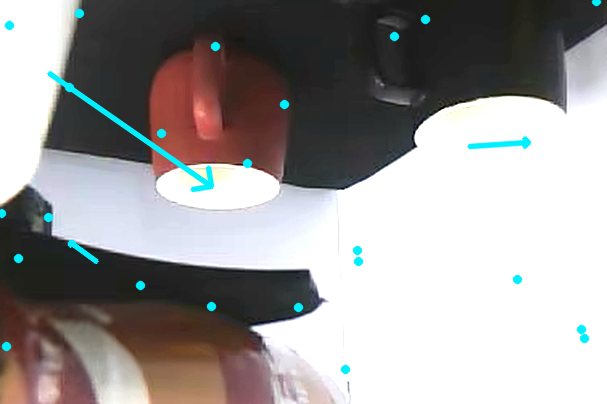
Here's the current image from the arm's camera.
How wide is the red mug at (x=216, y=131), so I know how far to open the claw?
8.5 cm.
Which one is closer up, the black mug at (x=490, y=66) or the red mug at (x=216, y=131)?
The black mug.
